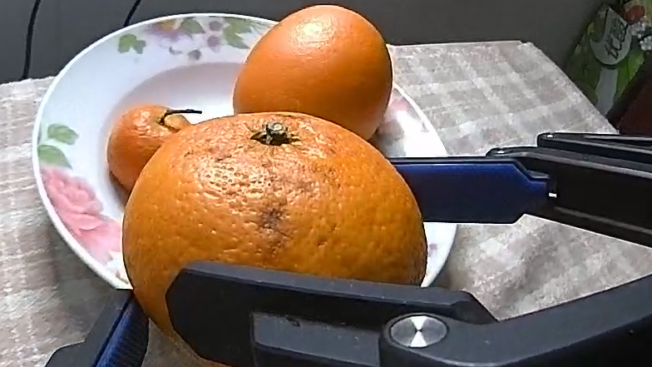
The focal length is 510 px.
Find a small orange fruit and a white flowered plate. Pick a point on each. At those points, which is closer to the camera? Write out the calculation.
Small orange fruit: pixel (323, 63), depth ≈ 19.8 cm
White flowered plate: pixel (185, 60), depth ≈ 24.8 cm
Depths: 19.8 < 24.8
Closer to the camera: small orange fruit
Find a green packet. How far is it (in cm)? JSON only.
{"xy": [628, 26], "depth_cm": 62.7}
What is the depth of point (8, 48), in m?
0.36
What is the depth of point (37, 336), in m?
0.16
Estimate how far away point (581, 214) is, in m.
0.12
